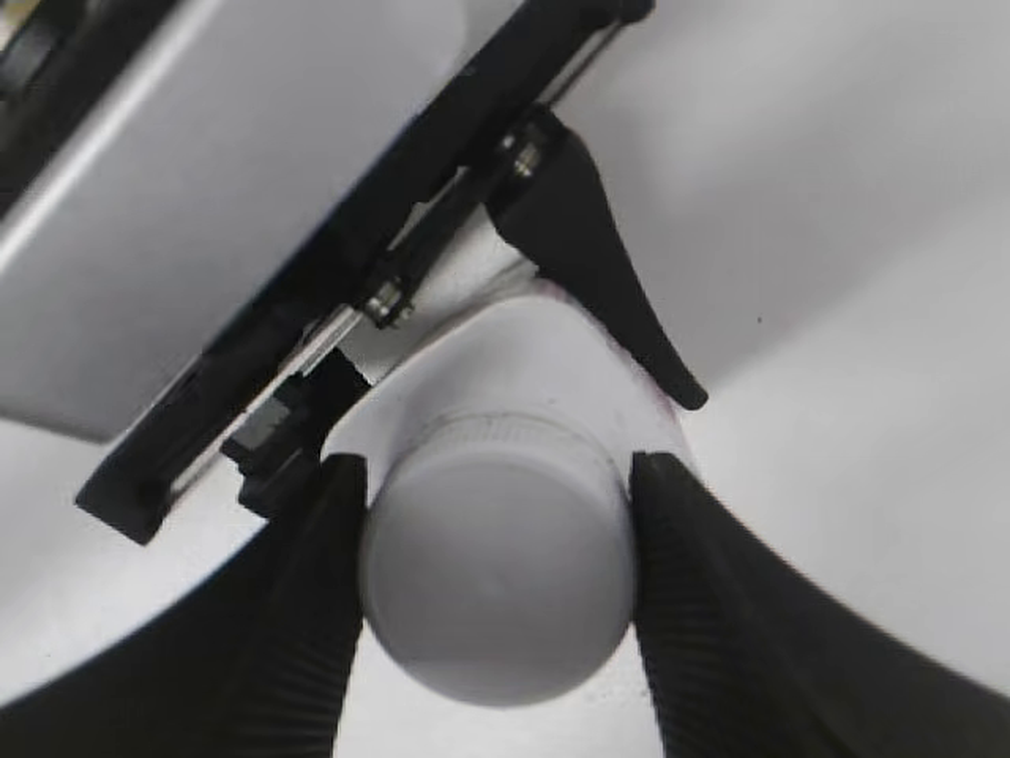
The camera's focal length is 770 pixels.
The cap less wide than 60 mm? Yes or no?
yes

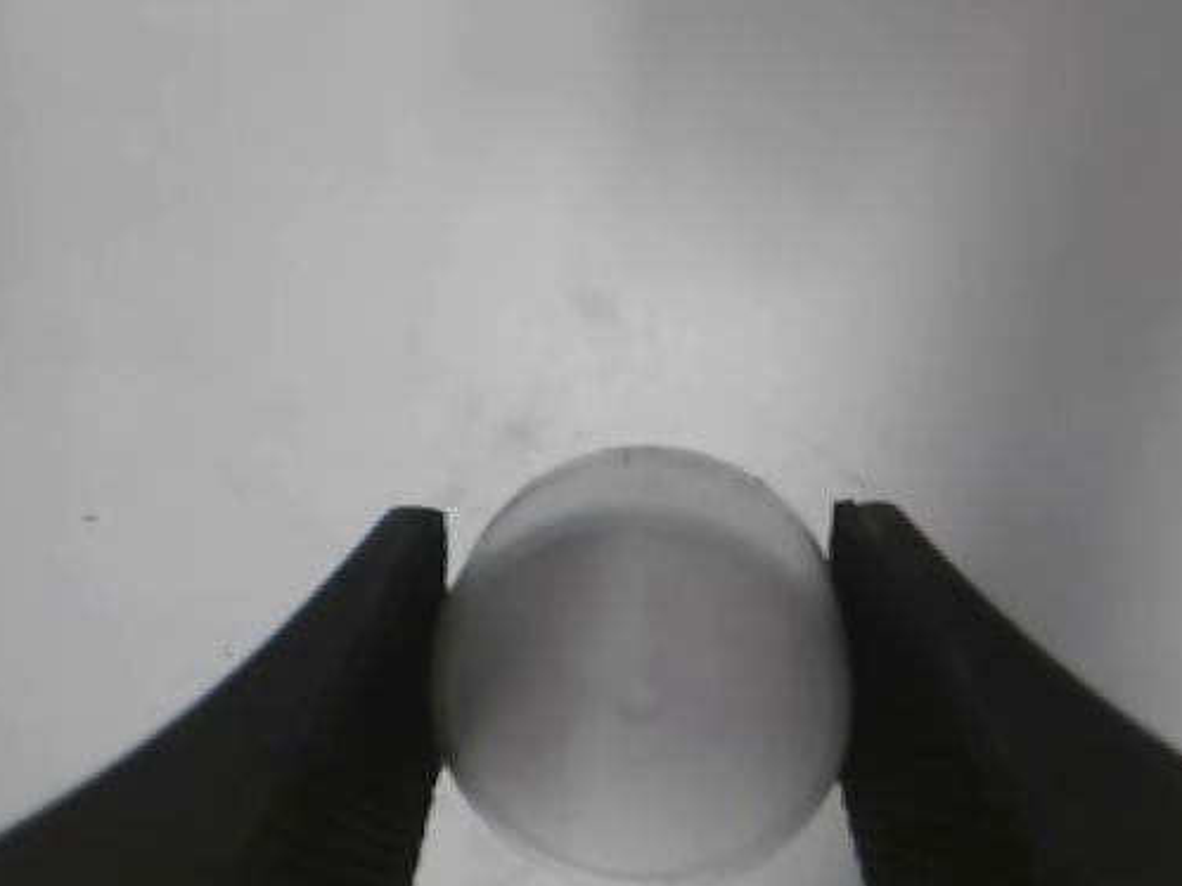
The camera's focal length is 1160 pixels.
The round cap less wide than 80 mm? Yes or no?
yes

